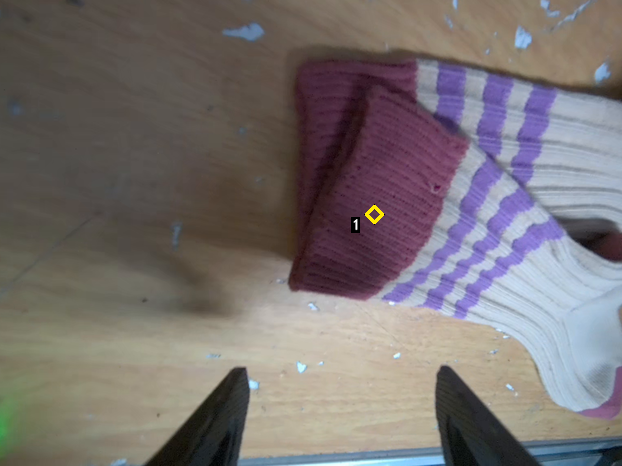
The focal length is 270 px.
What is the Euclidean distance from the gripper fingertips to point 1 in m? 0.056 m.
